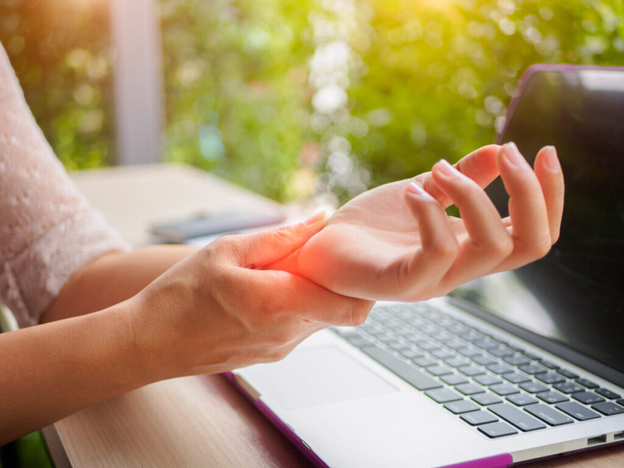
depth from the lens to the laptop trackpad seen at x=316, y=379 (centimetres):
70.7
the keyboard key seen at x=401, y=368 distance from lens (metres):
0.714
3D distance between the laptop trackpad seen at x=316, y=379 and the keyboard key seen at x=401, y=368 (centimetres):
6.5
